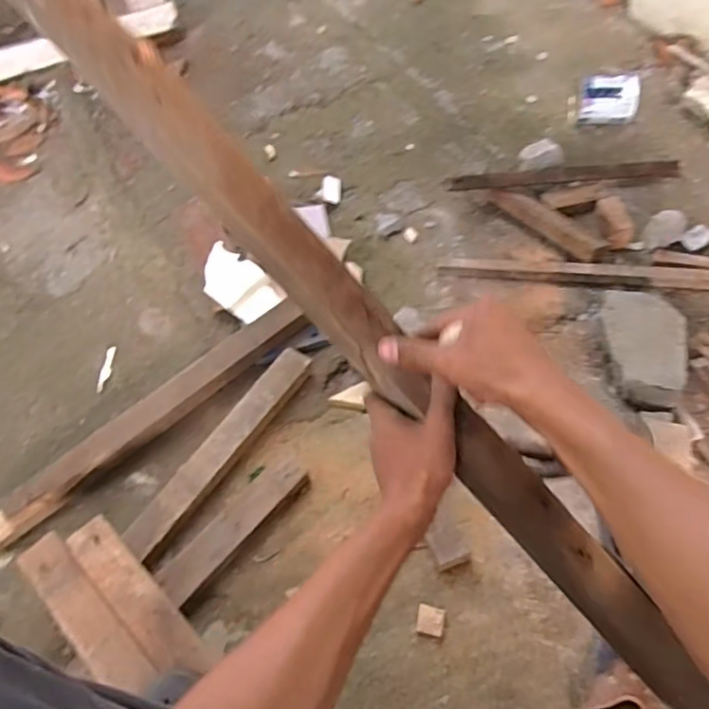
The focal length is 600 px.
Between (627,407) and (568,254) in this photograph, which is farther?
(568,254)

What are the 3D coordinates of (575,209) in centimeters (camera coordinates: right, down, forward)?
(47.3, -30.9, 126.8)

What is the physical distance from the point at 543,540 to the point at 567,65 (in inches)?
60.59

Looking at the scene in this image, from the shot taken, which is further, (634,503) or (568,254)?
(568,254)

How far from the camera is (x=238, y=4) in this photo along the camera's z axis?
6.721 ft

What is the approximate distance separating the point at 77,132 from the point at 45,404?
0.868 m

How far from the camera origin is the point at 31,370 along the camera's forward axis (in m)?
1.184

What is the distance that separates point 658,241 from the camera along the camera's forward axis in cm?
118.5

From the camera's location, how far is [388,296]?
1.249 meters

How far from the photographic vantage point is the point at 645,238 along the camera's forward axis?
1.210 metres

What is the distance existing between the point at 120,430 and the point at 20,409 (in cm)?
25.4

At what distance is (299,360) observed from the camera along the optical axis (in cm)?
109.6

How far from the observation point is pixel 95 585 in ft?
2.772

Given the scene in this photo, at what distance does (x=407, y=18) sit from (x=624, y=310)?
1.342 m

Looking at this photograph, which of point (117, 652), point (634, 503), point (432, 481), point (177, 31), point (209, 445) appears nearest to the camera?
point (634, 503)

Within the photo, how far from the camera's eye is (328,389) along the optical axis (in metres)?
1.123

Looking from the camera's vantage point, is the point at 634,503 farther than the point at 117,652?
No

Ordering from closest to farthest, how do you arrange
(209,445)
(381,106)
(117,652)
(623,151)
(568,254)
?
1. (117,652)
2. (209,445)
3. (568,254)
4. (623,151)
5. (381,106)

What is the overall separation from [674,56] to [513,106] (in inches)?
18.25

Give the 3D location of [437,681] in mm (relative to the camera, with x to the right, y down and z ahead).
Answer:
(112, 440, 821)

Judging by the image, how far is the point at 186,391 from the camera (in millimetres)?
1064

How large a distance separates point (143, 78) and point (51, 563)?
2.236 feet

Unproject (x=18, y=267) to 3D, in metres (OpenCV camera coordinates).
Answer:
(-0.773, -0.200, 1.396)
